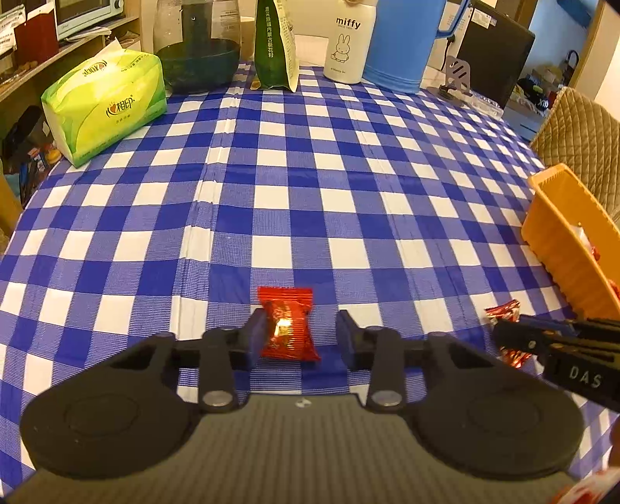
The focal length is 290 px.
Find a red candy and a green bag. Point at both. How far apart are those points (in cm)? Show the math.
Red candy: pixel (287, 307), depth ≈ 15.7 cm
Green bag: pixel (111, 95), depth ≈ 22.1 cm
Gap across the image ≈ 26.8 cm
Depth gap = 22.1 - 15.7 = 6.4 cm
Straight-line distance = √(gap across the image² + depth gap²) = √(26.8² + 6.4²) = 27.6 cm
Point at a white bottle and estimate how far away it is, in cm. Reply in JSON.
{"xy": [353, 16], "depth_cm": 33.4}
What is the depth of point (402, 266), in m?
0.212
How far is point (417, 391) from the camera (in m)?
0.150
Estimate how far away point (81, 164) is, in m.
0.235
